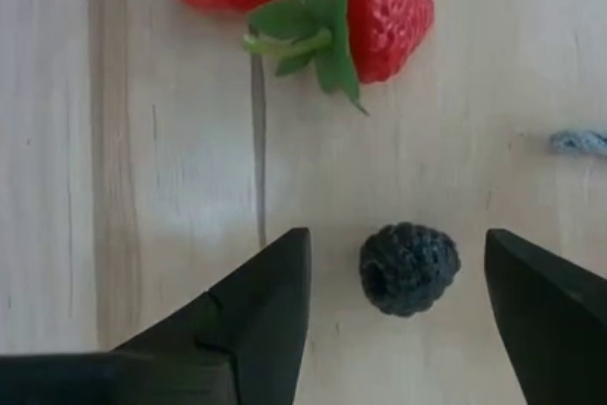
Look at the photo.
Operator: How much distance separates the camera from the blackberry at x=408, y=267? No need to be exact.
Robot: 0.12 m, roughly.
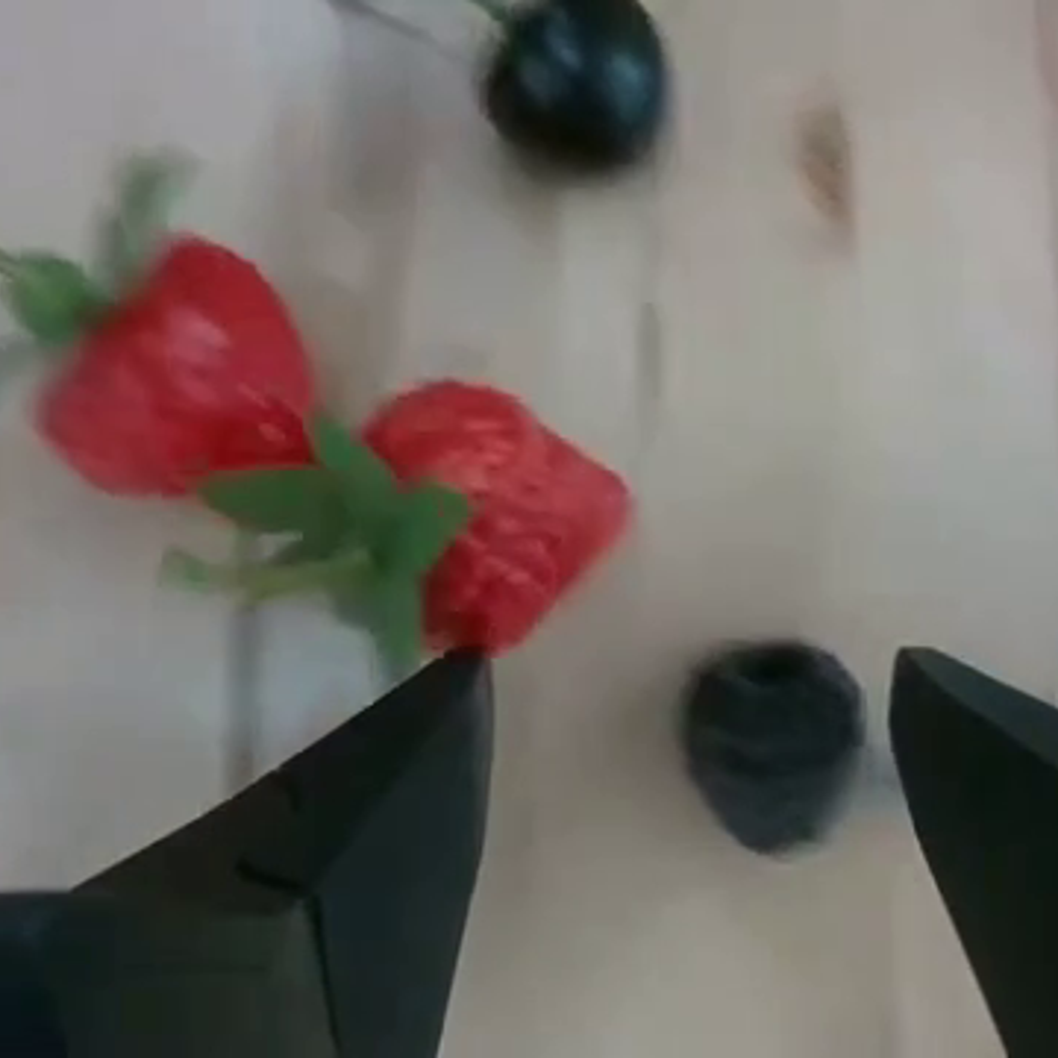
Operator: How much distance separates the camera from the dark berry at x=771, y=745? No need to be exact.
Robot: 0.12 m, roughly.
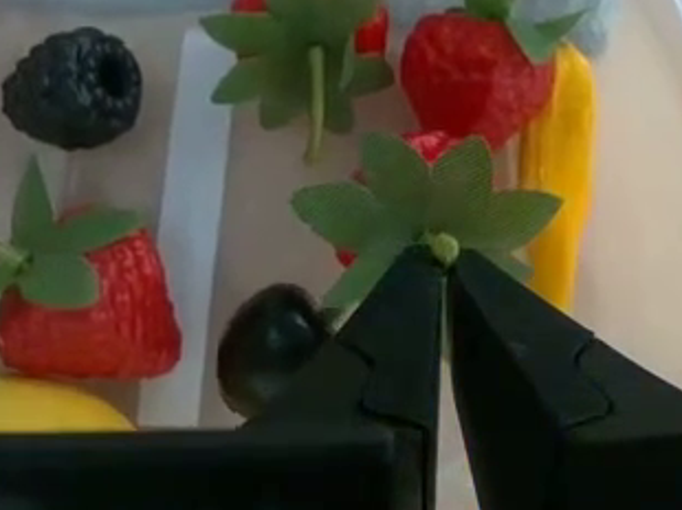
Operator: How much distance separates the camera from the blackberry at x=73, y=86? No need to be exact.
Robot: 0.13 m, roughly.
